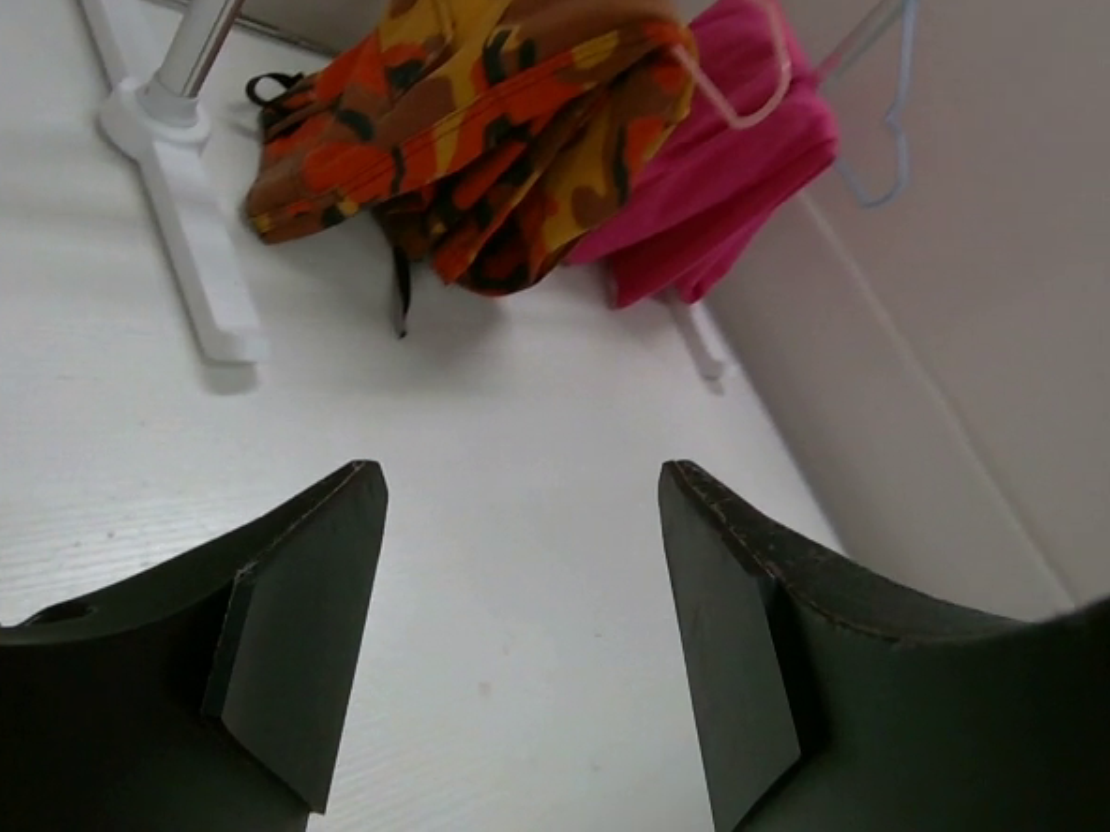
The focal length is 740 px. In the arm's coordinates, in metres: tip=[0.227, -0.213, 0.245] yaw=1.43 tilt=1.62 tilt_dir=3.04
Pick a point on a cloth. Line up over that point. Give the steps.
Cloth: at (510, 96)
Going straight down, the gripper lands at: (184, 766)
Gap right in the image ≈ 0.028 m
Gap up in the image ≈ 0.320 m
Image right, in the arm's axes = (cos(yaw), sin(yaw)) = (cos(1.43), sin(1.43)) = (0.140, 0.990)
Image up, in the arm's axes = (-sin(yaw), cos(yaw)) = (-0.990, 0.140)
Move = gap right · image right + gap up · image up = 0.028 · (0.140, 0.990) + 0.320 · (-0.990, 0.140) = (-0.313, 0.073) m
Goal = tip + move = (0.227, -0.213) + (-0.313, 0.073) = (-0.086, -0.140) m
Length of the move = √((-0.313)² + 0.073²) = 0.321 m
Lined up before moving (within 0.02 m)? 0.321 ≥ 0.02, so no
